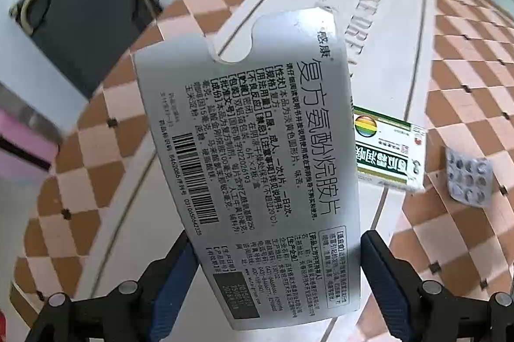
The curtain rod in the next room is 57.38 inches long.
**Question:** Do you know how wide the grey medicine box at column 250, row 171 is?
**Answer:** Side to side, the width of the grey medicine box at column 250, row 171 is about 61 millimetres.

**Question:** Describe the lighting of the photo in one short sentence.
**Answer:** The scene is brightly and fairly evenly lit.

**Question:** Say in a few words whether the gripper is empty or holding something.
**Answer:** Holding something

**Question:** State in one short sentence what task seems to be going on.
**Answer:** A gripper is holding up a medicine box above a table.

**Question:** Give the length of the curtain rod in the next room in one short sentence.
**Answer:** The curtain rod in the next room is 57.38 inches long.

